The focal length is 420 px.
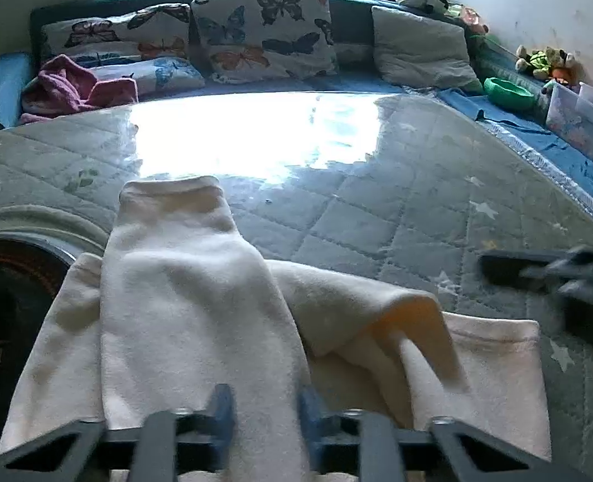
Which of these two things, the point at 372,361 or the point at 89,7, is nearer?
the point at 372,361

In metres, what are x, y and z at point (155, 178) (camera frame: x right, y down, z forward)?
(-0.116, -0.054, 0.332)

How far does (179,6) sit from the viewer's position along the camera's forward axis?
1479 millimetres

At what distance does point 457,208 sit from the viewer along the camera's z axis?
0.354 metres

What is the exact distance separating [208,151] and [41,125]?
0.749ft

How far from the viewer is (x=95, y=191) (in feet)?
1.014

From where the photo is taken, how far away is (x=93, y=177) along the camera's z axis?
1.067 feet

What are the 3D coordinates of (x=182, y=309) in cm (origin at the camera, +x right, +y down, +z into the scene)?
(-6.0, 3.5, 21.0)

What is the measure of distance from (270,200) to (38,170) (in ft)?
0.730

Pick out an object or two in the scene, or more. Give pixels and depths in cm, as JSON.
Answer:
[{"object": "cream fleece garment", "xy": [187, 315], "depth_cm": 20.7}]

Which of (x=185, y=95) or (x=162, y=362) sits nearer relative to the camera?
(x=162, y=362)

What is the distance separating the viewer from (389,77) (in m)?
1.862

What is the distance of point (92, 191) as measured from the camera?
30.8 cm

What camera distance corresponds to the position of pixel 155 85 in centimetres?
136.2

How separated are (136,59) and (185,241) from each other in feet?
4.897

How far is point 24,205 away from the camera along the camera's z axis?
11.32 inches

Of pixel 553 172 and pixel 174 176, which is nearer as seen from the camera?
pixel 174 176

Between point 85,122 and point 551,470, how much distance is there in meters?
0.494
